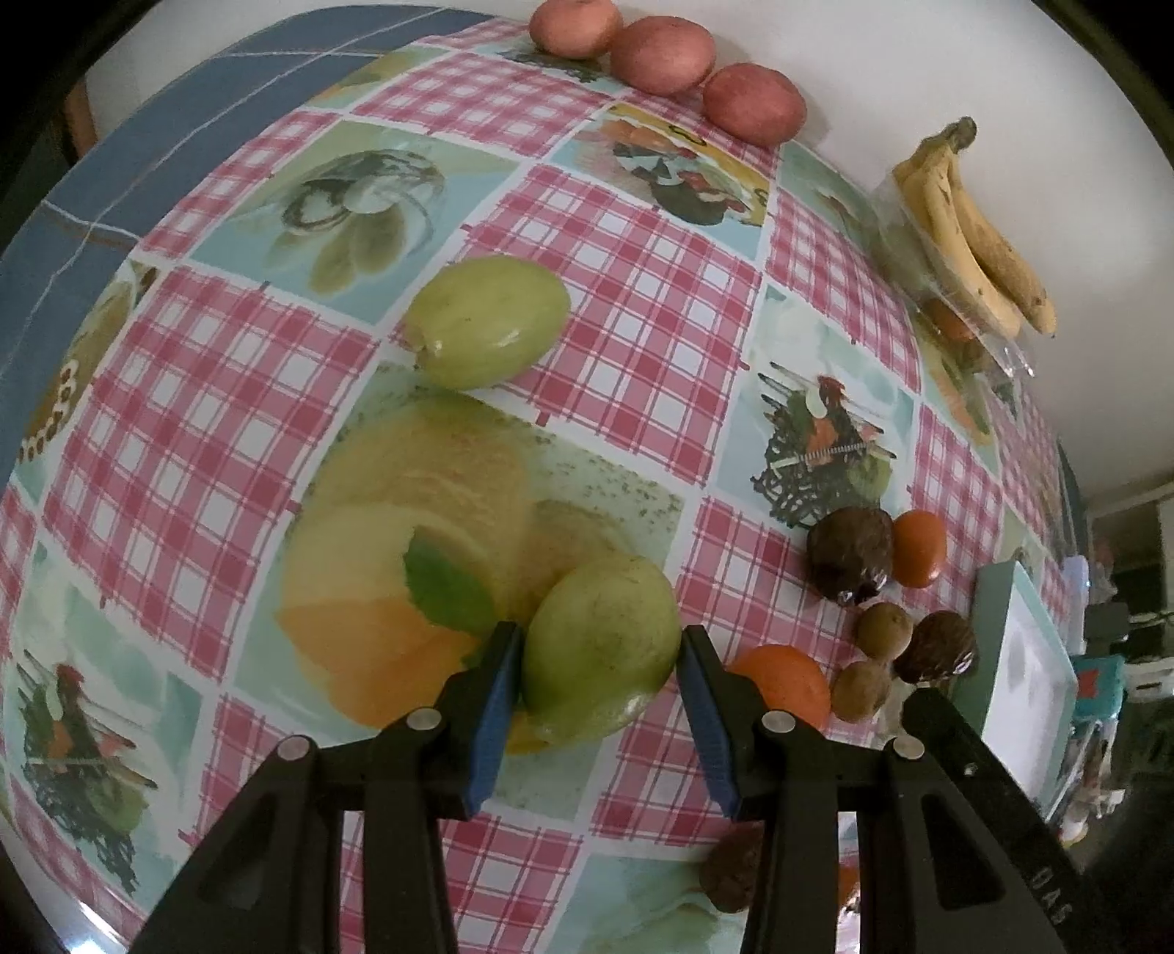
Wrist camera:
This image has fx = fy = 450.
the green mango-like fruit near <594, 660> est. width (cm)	3.9
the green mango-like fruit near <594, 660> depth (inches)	4.0
